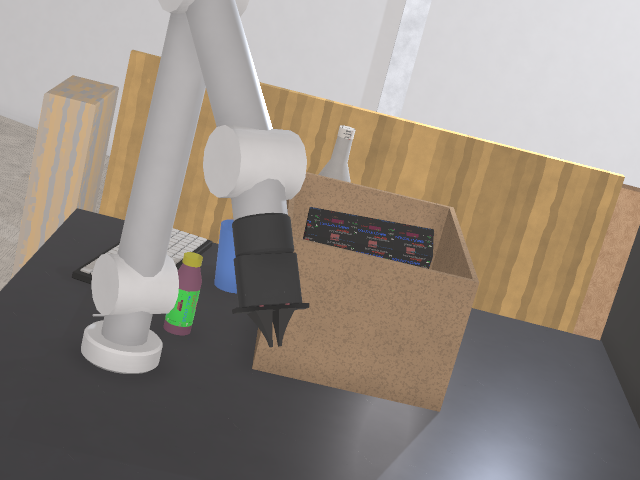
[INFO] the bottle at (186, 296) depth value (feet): 6.2
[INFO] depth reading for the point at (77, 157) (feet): 10.9
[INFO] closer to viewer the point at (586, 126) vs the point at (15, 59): point at (586, 126)
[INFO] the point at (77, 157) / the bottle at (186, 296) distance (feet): 5.0
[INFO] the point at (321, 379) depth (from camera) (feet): 6.1
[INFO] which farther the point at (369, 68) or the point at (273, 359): point at (369, 68)
